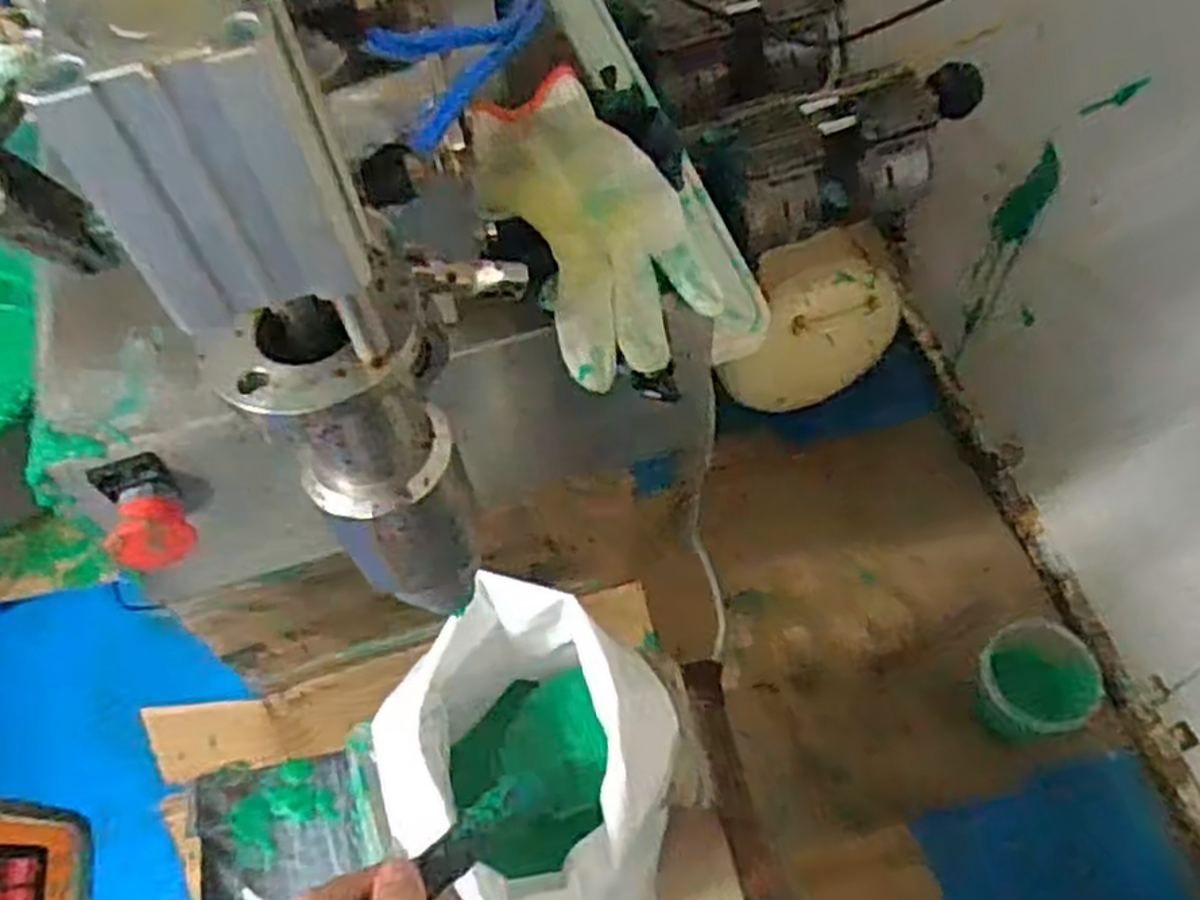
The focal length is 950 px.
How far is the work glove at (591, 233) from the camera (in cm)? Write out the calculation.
Endpoints: (522, 104), (678, 396)
Physical size ≈ 16.7 cm
Apparent size = sqrt((678 - 522)^2 + (396 - 104)^2) = 331 px
Depth = focal length * physical size / apparent size = 950 * 16.7 / 331 = 47.9 cm
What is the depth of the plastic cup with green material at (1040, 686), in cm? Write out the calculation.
Endpoints: (976, 680), (1104, 680)
Physical size ≈ 16.0 cm
Apparent size = 1104 - 976 = 128 px
Depth = focal length * physical size / apparent size = 950 * 16.0 / 128 = 118.8 cm
